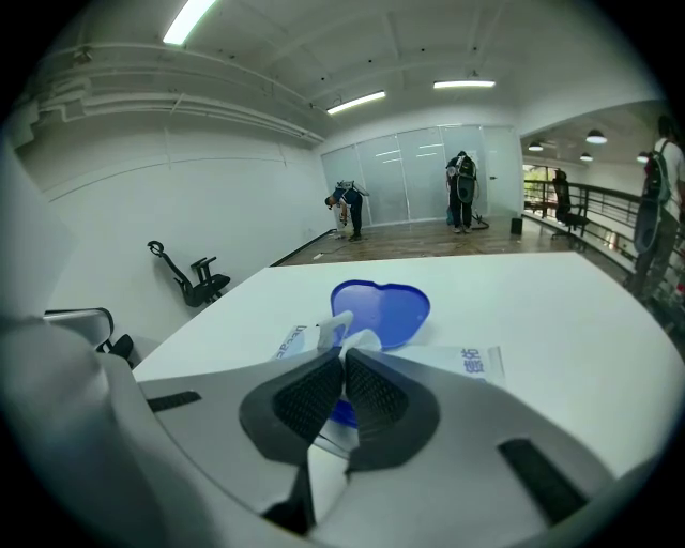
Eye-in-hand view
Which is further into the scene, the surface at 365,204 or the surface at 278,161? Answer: My answer is the surface at 365,204.
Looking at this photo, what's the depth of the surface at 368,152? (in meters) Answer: Estimated at 3.66 meters.
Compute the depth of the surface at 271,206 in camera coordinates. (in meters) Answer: Somewhere near 2.93 meters.
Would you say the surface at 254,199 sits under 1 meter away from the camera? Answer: No
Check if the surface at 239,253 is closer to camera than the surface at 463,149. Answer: Yes
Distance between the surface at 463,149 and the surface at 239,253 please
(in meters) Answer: Around 5.26 meters, point to point.
